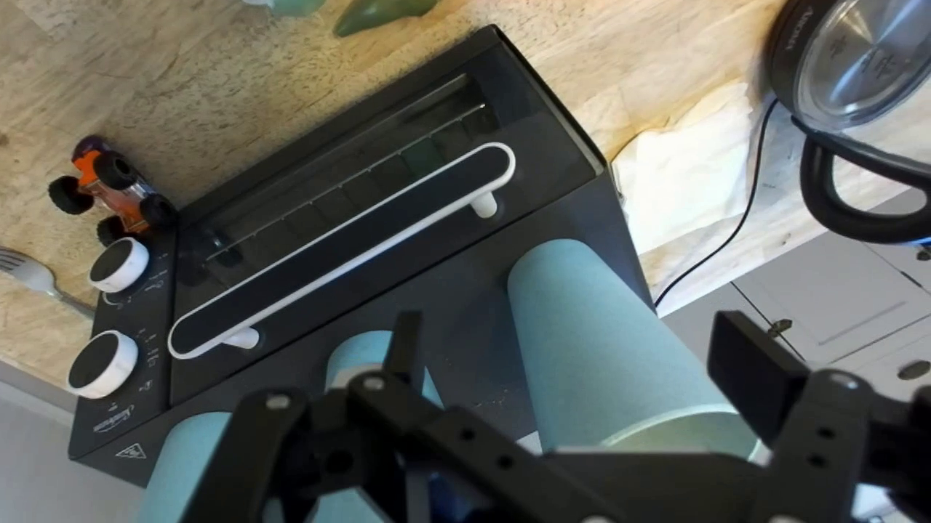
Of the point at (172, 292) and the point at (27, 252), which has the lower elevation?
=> The point at (27, 252)
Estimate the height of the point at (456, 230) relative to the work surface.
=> 7.5 inches
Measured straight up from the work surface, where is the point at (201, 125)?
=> 0.0 inches
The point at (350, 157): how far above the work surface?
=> 3.1 inches
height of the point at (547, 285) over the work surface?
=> 9.2 inches
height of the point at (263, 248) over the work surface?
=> 4.5 inches
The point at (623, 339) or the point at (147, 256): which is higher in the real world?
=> The point at (623, 339)
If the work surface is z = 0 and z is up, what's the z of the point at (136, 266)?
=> 3.2 inches
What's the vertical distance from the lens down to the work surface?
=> 16.6 inches
